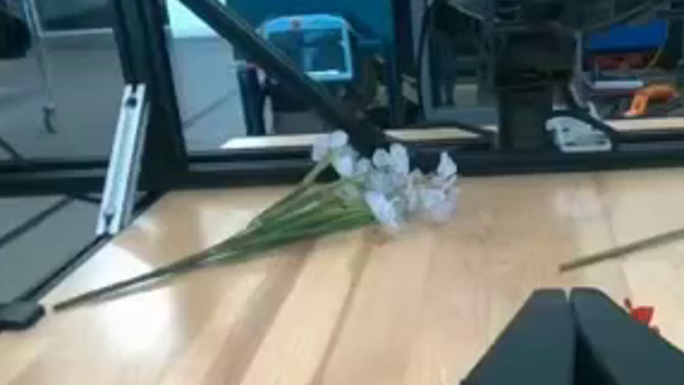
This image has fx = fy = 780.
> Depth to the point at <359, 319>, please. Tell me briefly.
About 51.3 centimetres from the camera.
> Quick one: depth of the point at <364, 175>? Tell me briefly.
Somewhere near 68.4 centimetres.
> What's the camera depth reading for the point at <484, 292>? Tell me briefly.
52.0 centimetres from the camera.
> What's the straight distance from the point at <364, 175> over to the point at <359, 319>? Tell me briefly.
About 19.7 centimetres, straight-line.
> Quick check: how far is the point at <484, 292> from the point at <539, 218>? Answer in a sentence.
That's roughly 13.7 centimetres.
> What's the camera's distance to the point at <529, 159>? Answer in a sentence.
It's about 73.7 centimetres away.
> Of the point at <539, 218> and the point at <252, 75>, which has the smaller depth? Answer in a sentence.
The closer one is the point at <539, 218>.
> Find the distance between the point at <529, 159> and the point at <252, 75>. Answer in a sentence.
I'd say 229.0 centimetres.
